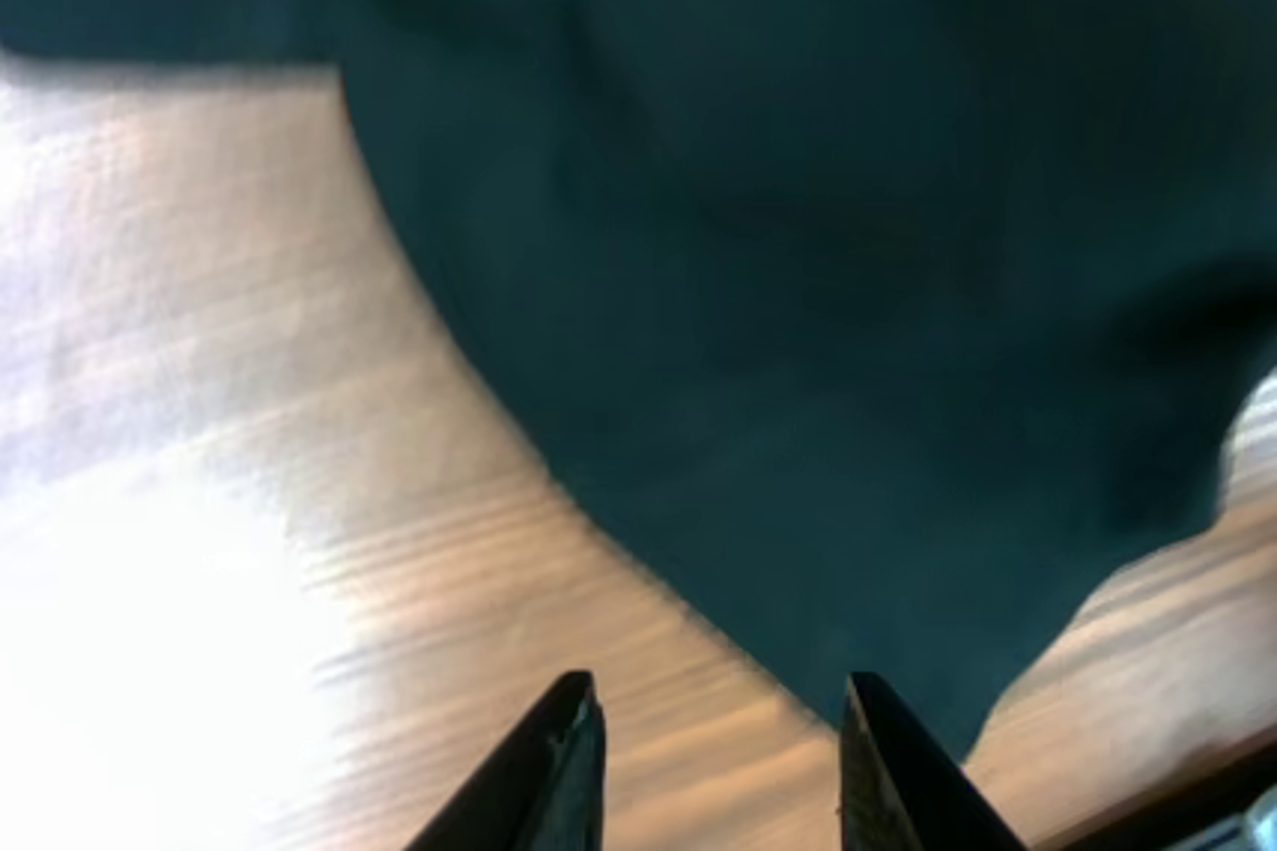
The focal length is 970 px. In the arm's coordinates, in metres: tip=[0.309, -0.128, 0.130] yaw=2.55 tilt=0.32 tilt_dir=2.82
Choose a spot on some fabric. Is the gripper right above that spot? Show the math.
Fabric: pixel (911, 144)
Going straight down, the gripper lands at: (537, 306)
Offset right in the picture ≈ 0.093 m
Offset up in the picture ≈ 0.034 m
Picture right, in the arm's axes = (cos(yaw), sin(yaw)) = (cos(2.55), sin(2.55)) = (-0.830, 0.558)
Picture up, in the arm's axes = (-sin(yaw), cos(yaw)) = (-0.558, -0.830)
Move = offset right * picture right + offset up * picture up = 0.093 * (-0.830, 0.558) + 0.034 * (-0.558, -0.830) = (-0.096, 0.024) m
Target = tip + move = (0.309, -0.128) + (-0.096, 0.024) = (0.213, -0.104) m
Distance to move = sqrt((-0.096)^2 + 0.024^2) = 0.099 m
Lined up (within 0.02 m)? 0.099 >= 0.02, so no
